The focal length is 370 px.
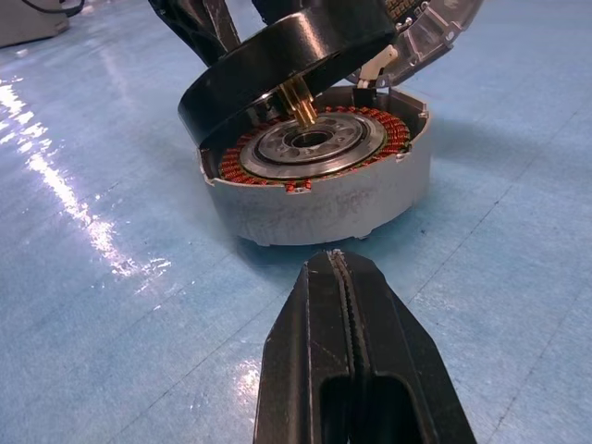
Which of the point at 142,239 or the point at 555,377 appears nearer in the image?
the point at 555,377

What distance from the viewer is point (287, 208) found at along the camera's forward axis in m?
0.13

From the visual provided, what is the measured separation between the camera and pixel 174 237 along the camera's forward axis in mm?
171

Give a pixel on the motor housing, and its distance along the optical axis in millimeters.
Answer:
(318, 190), 124 millimeters

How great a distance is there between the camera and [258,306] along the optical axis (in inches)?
5.25

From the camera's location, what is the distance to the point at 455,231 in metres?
0.14

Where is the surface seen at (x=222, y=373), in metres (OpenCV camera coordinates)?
(-0.022, 0.049, 0.117)

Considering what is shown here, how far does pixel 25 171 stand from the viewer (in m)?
0.25

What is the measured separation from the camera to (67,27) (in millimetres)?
602

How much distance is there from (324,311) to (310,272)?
1.4 centimetres

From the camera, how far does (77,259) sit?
172mm

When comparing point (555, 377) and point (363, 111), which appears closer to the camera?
point (555, 377)

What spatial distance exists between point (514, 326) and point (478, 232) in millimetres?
41

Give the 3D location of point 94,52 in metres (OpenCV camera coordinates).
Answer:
(-0.253, -0.218, 0.464)

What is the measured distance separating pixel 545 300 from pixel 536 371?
26 mm

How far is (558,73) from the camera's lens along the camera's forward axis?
0.22 m

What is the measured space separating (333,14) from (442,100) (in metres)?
0.14

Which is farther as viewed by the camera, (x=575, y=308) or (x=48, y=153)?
(x=48, y=153)
